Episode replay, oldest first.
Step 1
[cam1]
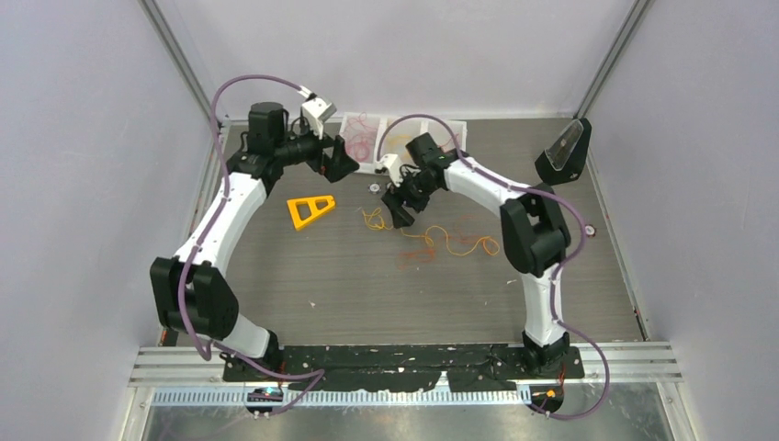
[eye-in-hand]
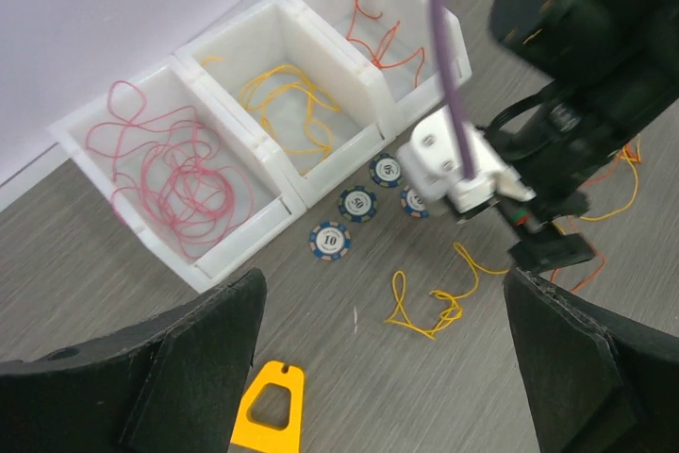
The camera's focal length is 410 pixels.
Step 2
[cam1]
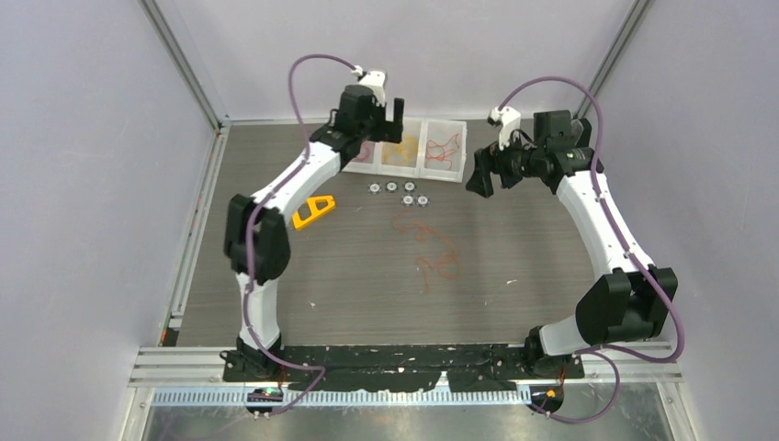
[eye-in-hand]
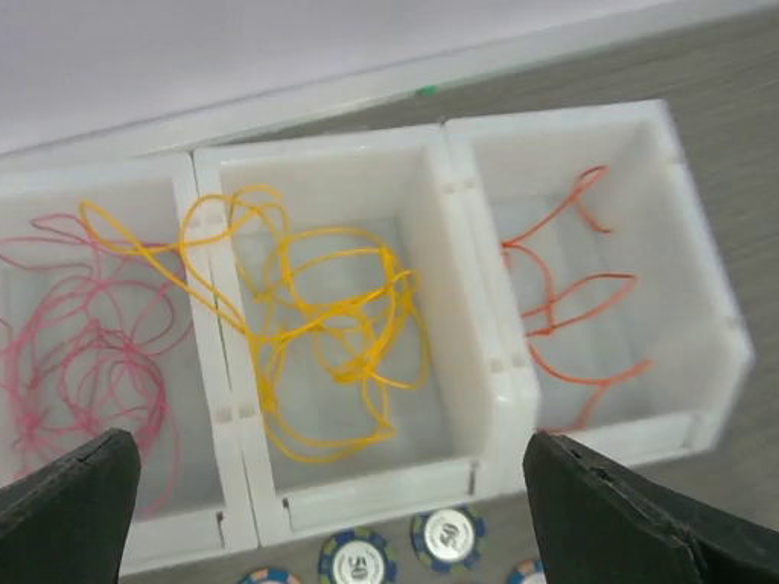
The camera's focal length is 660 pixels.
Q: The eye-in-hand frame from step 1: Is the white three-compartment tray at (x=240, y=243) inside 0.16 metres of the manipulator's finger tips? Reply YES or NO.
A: NO.
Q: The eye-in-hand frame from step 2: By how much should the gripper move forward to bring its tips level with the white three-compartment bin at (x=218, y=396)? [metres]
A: The white three-compartment bin at (x=218, y=396) is 0.087 metres ahead.
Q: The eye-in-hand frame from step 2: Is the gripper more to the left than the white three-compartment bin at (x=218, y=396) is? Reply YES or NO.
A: NO.
